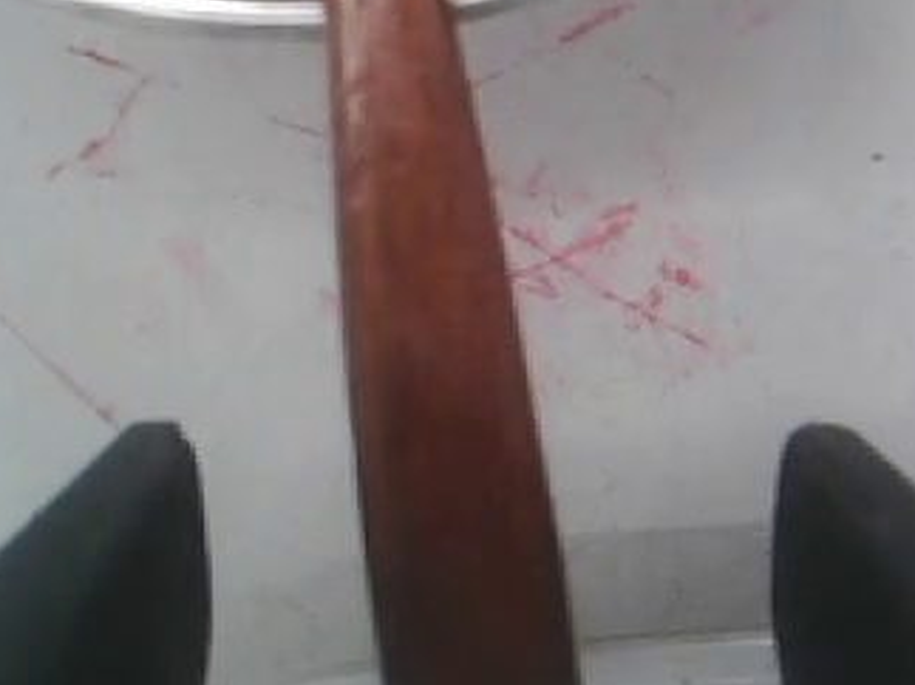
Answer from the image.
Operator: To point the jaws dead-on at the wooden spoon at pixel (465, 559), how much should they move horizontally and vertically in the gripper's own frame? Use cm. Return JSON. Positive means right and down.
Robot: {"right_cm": -0.1, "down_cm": -1.4}
